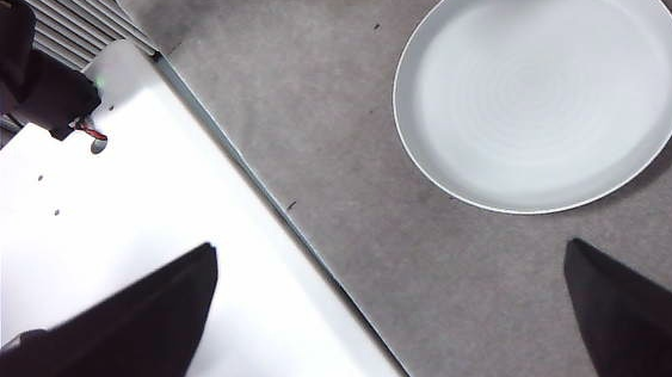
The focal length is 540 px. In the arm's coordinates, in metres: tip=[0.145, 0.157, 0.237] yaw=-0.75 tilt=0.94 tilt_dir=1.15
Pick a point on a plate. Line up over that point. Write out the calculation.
Plate: pixel (540, 88)
Spot straight below the gripper: (543, 356)
Gap right in the picture ≈ 0.019 m
Gap up in the picture ≈ 0.164 m
Picture right, in the arm's axes = (cos(yaw), sin(yaw)) = (cos(-0.75), sin(-0.75)) = (0.732, -0.682)
Picture up, in the arm's axes = (-sin(yaw), cos(yaw)) = (0.682, 0.732)
Move = gap right × picture right + gap up × picture up = 0.019 × (0.732, -0.682) + 0.164 × (0.682, 0.732) = (0.126, 0.107) m
Target = tip + move = (0.145, 0.157) + (0.126, 0.107) = (0.271, 0.264) m
Distance to move = √(0.126² + 0.107²) = 0.165 m
Lined up before moving (within 0.02 m)? 0.165 ≥ 0.02, so no
